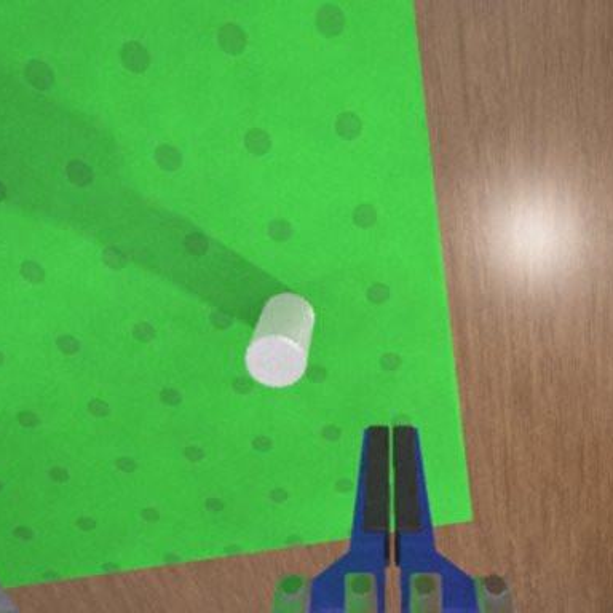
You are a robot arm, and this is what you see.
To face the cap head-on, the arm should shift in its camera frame up.
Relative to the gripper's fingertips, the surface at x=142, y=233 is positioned eight centimetres to the left, six centimetres up and three centimetres forward.
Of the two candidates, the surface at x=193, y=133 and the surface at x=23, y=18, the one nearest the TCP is the surface at x=193, y=133.
